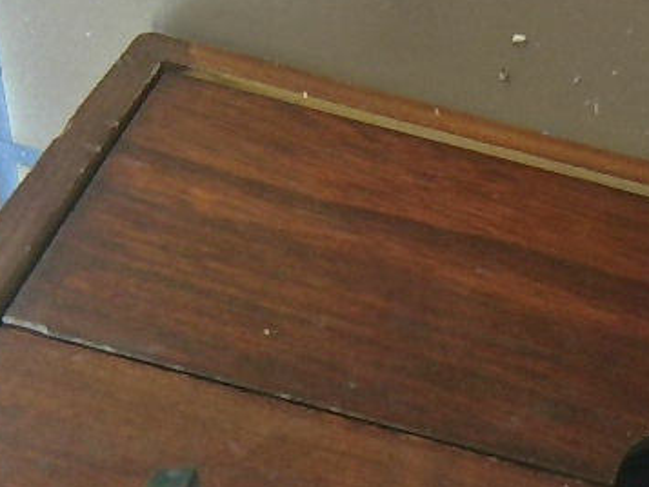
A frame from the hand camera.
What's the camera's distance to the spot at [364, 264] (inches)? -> 8.5 inches
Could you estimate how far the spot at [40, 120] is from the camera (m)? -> 0.315 metres
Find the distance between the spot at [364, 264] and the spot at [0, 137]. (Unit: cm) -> 17.5 centimetres
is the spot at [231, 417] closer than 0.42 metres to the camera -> yes
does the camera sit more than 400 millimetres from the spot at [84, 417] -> no
